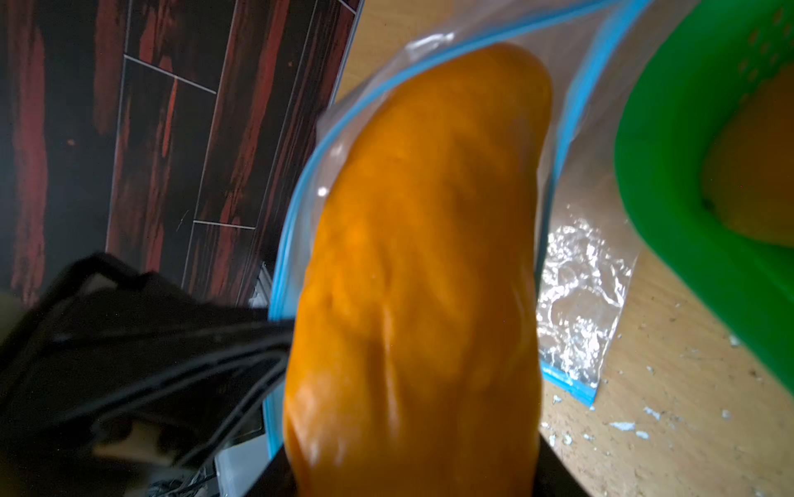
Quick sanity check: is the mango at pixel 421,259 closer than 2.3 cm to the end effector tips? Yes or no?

No

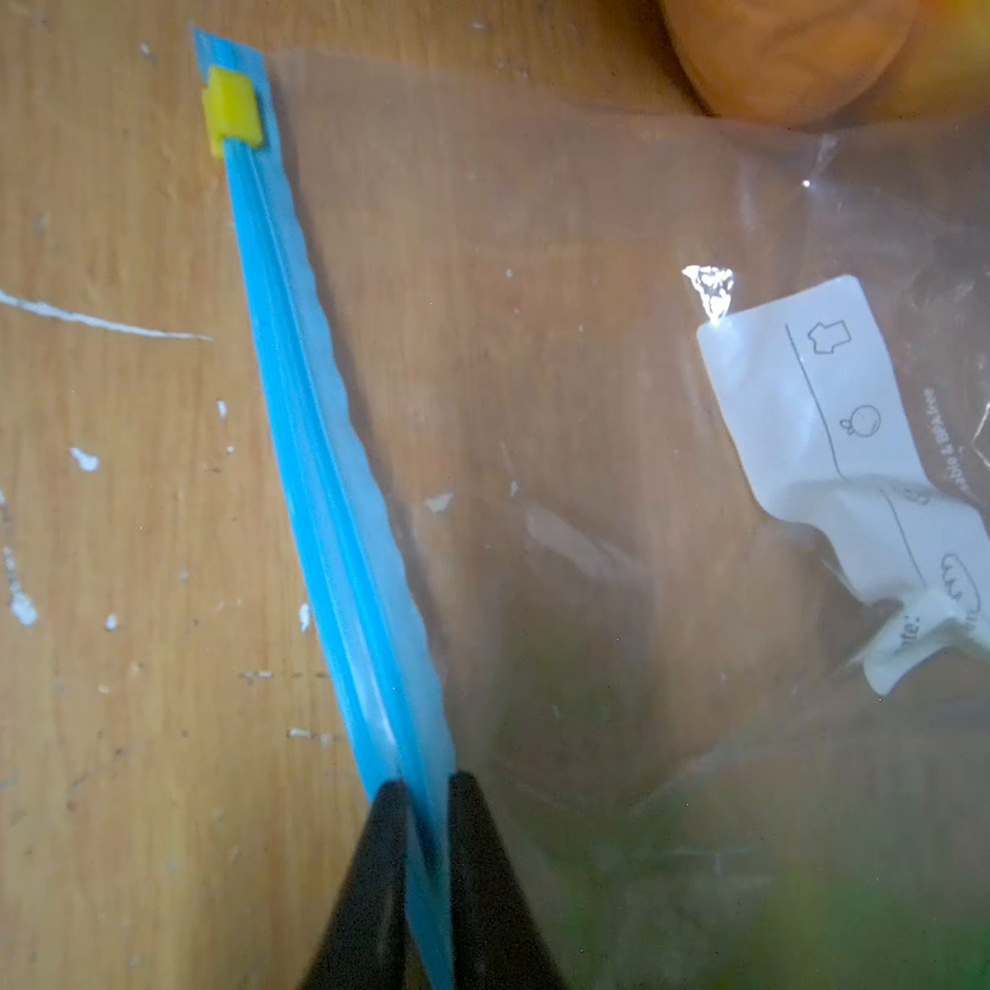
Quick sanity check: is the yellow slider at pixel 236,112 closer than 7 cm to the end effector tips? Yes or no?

No

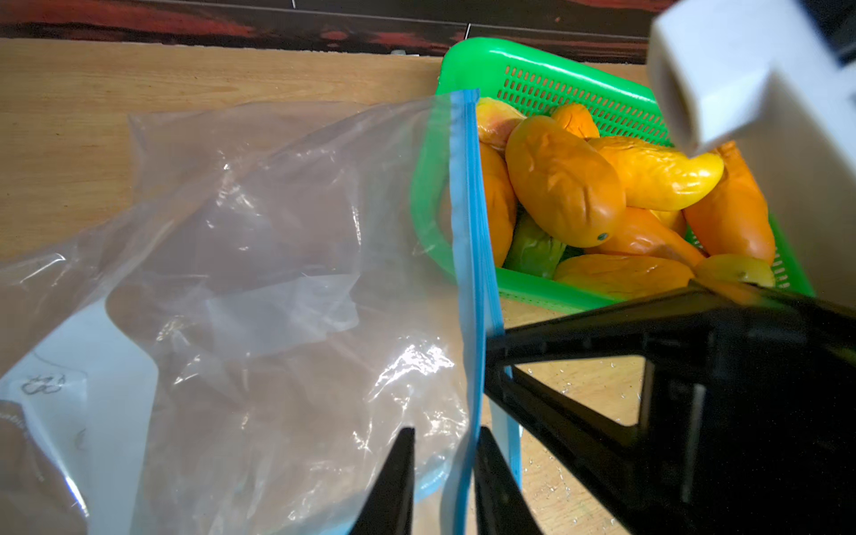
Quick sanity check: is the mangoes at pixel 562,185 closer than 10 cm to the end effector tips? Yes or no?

No

